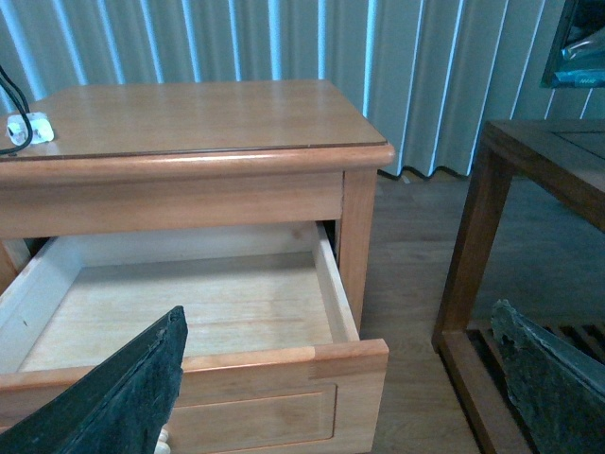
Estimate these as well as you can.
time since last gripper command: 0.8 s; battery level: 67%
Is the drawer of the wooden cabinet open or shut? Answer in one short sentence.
The drawer is open.
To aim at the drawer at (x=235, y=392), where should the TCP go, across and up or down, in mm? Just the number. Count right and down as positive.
(-58, 173)
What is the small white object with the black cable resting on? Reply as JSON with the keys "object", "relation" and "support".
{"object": "small white object with black cable", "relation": "on", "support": "wooden cabinet top"}
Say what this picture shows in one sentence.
A brown wooden cabinet with an empty, pulled-out drawer stands in front of a light blue curtain, with dark gripper fingers at the lower edges and a dark wooden piece of furniture on the right.
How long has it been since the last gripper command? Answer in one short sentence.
It has been 0.8 s since the last gripper command.
